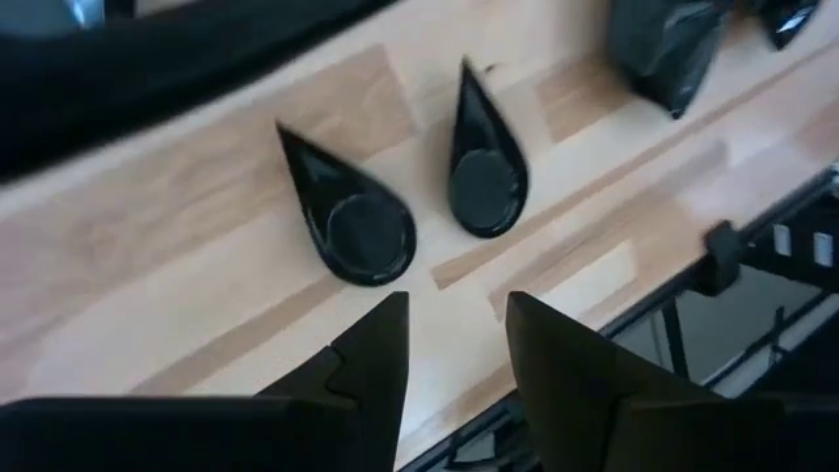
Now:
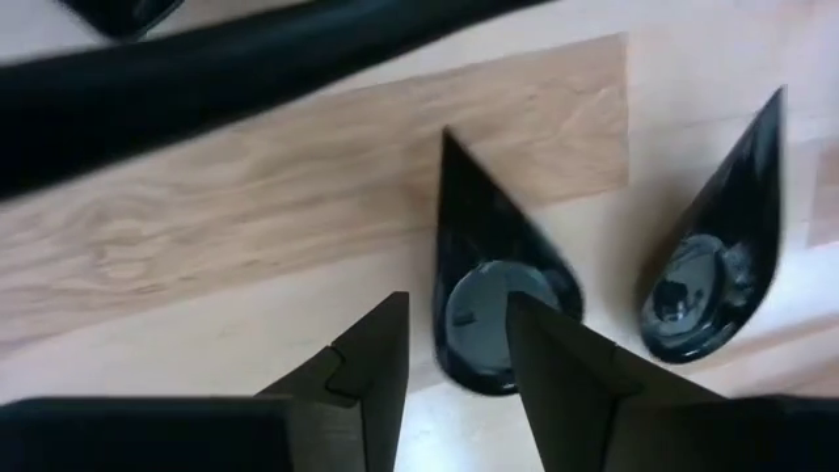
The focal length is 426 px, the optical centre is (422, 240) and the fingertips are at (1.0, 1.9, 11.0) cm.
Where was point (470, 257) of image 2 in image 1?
[328, 200]
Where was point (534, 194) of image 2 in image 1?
[360, 151]
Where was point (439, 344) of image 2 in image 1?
[325, 259]
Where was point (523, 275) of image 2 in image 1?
[368, 203]
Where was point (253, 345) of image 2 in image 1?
[208, 293]
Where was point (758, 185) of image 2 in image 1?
[484, 116]
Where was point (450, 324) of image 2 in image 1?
[327, 244]
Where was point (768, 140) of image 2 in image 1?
[478, 94]
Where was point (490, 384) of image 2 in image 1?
[365, 278]
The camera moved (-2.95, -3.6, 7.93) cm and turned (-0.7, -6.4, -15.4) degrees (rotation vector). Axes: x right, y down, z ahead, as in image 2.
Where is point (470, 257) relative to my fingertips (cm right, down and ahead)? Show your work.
Same point in image 1: (328, 200)
Lens distortion: small
With the camera's turn undone = (328, 200) rotated by (0.7, 6.4, 15.4) degrees = (391, 179)
Disparity in x = 391 − 470 = -79 px
Pixels from centre = 391 − 422 = -31 px
Depth = (focal length × move right − pixels from centre × move ahead) ÷ disparity = (426 × (-2.95) − (-31) × 7.93) ÷ (-79) = (-1256.7 − (-245.83)) ÷ (-79) = -1010.87 ÷ (-79) = 12.8 cm
Right of the camera = (x − centre x) × depth ÷ focal length = (470 − 422) × 12.8 ÷ 426 = 1.4 cm
Down from the camera = (y − centre y) × depth ÷ focal length = (257 − 240) × 12.8 ÷ 426 = 0.5 cm
Offset = (right, down, depth) − fingertips = (1.4, 0.5, 12.8) − (1.0, 1.9, 11.0) = (0.4, -1.4, 1.8) cm
Would closing now pinch that exact spot? no
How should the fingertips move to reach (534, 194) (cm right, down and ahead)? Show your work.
Same point in image 1: (360, 151)
Lens distortion: small
With the camera's turn undone = (360, 151) rotated by (0.7, 6.4, 15.4) degrees = (434, 139)
Disparity in x = 434 − 534 = -100 px
Pixels from centre = 434 − 422 = 12 px
Depth = (focal length × move right − pixels from centre × move ahead) ÷ disparity = (426 × (-2.95) − 12 × 7.93) ÷ (-100) = (-1256.7 − 95.16) ÷ (-100) = -1351.86 ÷ (-100) = 13.5 cm
Right of the camera = (x − centre x) × depth ÷ focal length = (534 − 422) × 13.5 ÷ 426 = 3.5 cm
Down from the camera = (y − centre y) × depth ÷ focal length = (194 − 240) × 13.5 ÷ 426 = -1.5 cm
Offset = (right, down, depth) − fingertips = (3.5, -1.5, 13.5) − (1.0, 1.9, 11.0) = (2.5, -3.4, 2.5) cm
Would closing now pinch that exact spot? no
